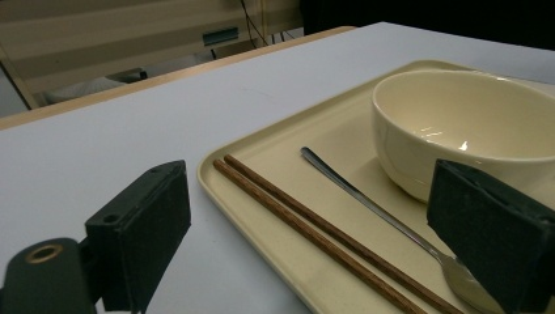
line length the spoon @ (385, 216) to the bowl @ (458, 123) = 0.111m
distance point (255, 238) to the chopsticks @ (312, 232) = 0.036m
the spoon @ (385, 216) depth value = 0.194m
